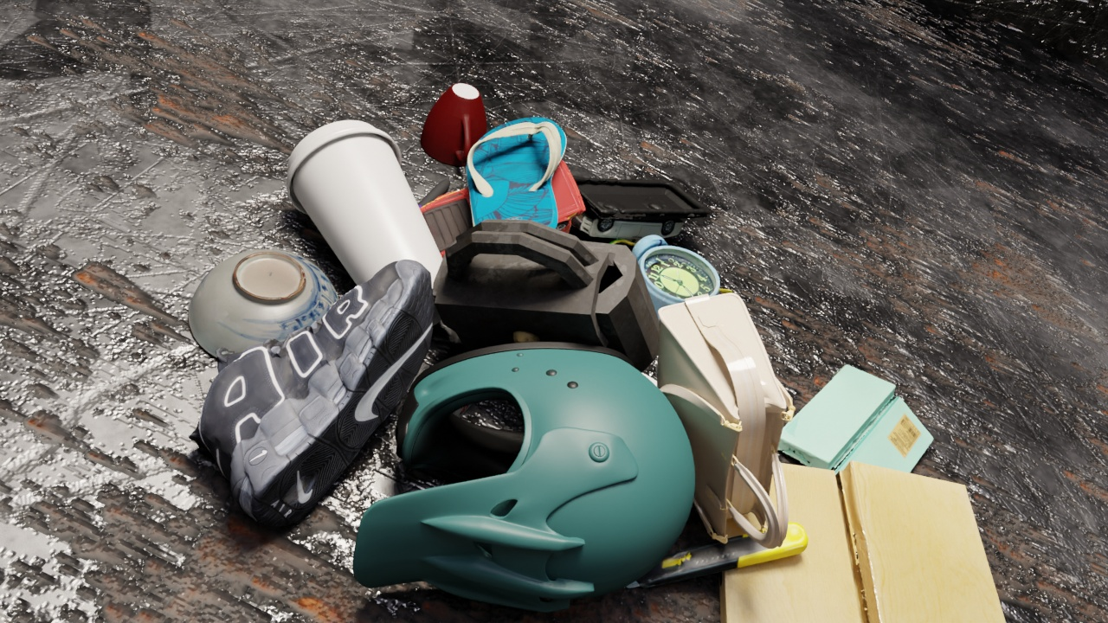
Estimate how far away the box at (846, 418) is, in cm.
90.5
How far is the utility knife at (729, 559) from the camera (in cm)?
72.0
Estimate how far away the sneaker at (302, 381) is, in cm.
69.0
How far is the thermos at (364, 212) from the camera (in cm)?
84.8
